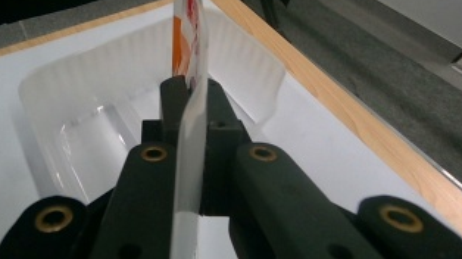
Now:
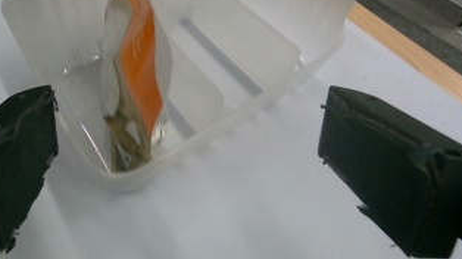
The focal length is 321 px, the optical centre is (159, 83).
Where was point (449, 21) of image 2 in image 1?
[443, 57]
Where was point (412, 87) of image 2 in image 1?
[341, 144]
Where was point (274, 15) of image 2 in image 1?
[232, 82]
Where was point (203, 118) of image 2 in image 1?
hidden
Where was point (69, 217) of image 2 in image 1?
hidden
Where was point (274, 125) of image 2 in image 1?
hidden
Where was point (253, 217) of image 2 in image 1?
[198, 247]
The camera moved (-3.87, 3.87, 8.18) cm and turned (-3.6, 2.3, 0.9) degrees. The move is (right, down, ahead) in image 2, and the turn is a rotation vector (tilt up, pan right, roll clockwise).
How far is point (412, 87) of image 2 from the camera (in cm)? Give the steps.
In image 1: (341, 144)
Lens distortion: small
Without the rotation = (341, 144) rotated by (3.6, -2.3, -0.9) degrees = (323, 120)
Shift in x = 323 - 412 = -89 px
Pixels from centre = 323 - 159 = 164 px
Depth = (focal length * move right - pixels from centre * move ahead) / shift = (321 * (-3.87) - 164 * 8.18) / (-89) = (-1242.27 - 1341.52) / (-89) = -2583.79 / (-89) = 29.0 cm
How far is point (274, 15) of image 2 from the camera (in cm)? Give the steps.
In image 1: (232, 82)
Lens distortion: small
Without the rotation = (232, 82) rotated by (3.6, -2.3, -0.9) degrees = (219, 61)
Shift in x = 219 - 274 = -55 px
Pixels from centre = 219 - 159 = 60 px
Depth = (focal length * move right - pixels from centre * move ahead) / shift = (321 * (-3.87) - 60 * 8.18) / (-55) = (-1242.27 - 490.8) / (-55) = -1733.07 / (-55) = 31.5 cm
